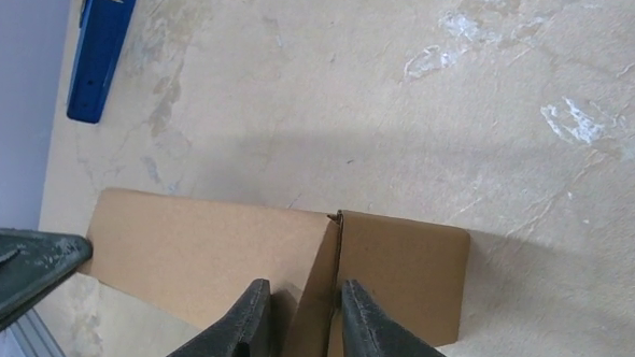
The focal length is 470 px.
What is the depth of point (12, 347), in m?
0.684
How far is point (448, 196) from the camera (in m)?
0.219
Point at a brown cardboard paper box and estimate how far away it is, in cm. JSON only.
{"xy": [184, 248], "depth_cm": 18.9}
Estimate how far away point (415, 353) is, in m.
0.087
